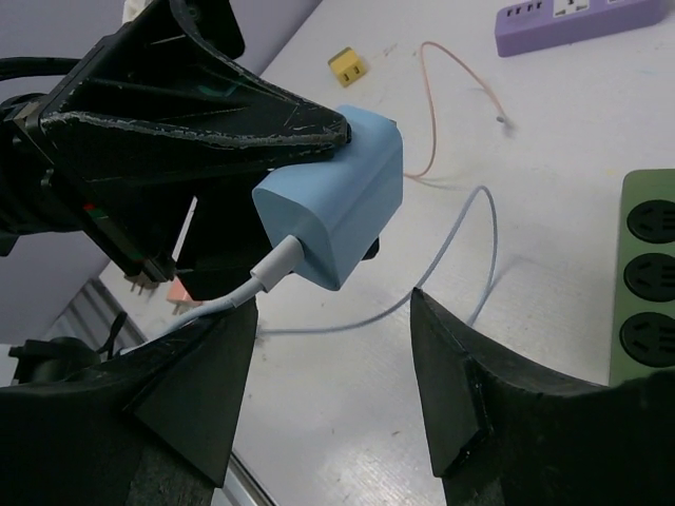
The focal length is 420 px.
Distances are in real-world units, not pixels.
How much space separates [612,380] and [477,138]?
0.277 meters

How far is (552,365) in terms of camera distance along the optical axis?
1.021ft

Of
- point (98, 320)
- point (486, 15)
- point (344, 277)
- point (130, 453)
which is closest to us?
point (130, 453)

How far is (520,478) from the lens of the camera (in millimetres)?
58

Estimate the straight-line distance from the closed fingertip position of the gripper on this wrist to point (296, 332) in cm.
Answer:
29.7

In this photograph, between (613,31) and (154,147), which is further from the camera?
(613,31)

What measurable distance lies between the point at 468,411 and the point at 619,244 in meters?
0.297

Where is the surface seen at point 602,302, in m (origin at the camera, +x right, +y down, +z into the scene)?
(0.198, 0.039, 0.316)

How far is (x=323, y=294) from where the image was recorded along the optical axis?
443 mm

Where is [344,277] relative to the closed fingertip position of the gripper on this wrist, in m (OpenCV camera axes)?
(0.005, -0.010, -0.021)

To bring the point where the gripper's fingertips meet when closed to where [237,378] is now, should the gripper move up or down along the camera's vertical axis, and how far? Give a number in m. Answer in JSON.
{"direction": "down", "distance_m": 0.020}

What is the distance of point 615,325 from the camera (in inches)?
11.03

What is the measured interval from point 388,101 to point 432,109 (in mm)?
71

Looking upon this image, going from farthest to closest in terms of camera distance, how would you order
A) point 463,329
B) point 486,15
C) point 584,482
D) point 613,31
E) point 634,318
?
point 486,15
point 613,31
point 634,318
point 463,329
point 584,482

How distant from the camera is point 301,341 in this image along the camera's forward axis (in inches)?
16.82

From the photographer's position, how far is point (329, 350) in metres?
0.407

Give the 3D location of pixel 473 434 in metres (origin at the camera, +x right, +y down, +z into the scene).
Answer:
(0.022, 0.032, 0.071)

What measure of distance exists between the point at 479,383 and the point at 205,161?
0.092 m

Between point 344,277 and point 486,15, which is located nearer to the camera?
point 344,277

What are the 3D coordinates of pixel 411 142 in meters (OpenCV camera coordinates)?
(0.078, -0.128, 0.491)

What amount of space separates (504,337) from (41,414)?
0.338 meters

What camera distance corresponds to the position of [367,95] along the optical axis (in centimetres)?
57.3

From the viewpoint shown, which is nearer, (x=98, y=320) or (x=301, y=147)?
(x=301, y=147)

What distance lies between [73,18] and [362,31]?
1.339ft

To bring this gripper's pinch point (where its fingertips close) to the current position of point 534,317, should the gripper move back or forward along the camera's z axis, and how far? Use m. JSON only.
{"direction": "forward", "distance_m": 0.185}

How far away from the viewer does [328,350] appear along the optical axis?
0.407 metres

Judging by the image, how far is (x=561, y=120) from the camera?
410 millimetres
